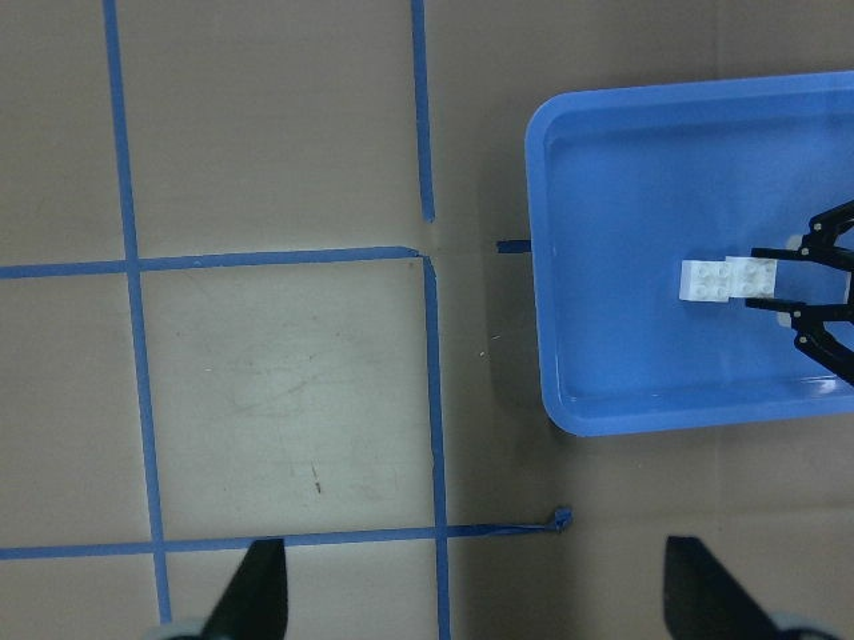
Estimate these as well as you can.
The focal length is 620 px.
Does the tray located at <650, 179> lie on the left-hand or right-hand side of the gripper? right
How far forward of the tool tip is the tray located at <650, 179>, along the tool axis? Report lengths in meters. 0.357
